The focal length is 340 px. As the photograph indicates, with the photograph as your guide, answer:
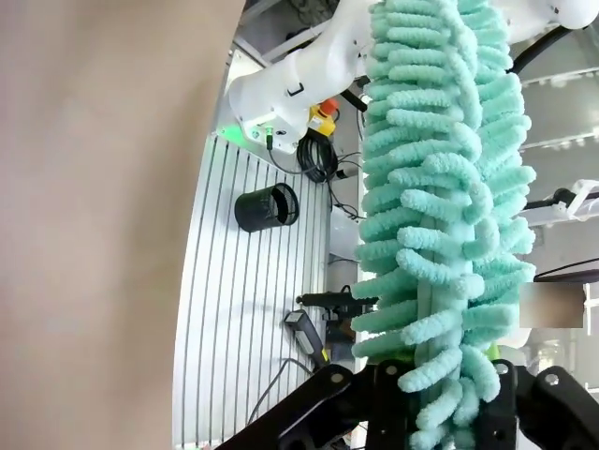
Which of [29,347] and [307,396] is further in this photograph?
[29,347]

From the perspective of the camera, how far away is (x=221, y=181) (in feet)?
1.891

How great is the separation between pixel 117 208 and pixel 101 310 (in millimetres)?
99

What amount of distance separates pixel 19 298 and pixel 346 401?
27.0 centimetres

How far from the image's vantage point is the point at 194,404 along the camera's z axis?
466 millimetres

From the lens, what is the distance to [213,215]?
55.4cm

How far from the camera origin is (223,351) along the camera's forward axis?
53.1 cm

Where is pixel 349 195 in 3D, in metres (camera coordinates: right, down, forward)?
(0.124, -0.135, 0.957)

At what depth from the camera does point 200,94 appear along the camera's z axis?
1.274ft

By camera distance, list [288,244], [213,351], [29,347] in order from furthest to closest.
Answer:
[288,244]
[213,351]
[29,347]

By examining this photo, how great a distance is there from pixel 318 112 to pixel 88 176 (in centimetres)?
66.7

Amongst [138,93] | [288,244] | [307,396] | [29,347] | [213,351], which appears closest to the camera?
[307,396]

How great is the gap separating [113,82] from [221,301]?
37.5 cm

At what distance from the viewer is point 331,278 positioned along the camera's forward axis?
34.24 inches

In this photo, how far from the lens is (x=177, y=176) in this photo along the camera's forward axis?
0.357 m

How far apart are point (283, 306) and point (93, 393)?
0.458m

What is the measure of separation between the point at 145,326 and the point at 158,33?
1.096 feet

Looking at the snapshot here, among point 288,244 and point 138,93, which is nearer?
point 138,93

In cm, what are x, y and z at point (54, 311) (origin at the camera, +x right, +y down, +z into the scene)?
(-21.6, 5.9, 23.0)

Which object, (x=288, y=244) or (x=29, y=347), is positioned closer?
(x=29, y=347)

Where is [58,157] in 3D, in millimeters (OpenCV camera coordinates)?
(-217, -74, 234)

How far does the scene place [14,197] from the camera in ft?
0.657

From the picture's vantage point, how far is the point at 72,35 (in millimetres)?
226
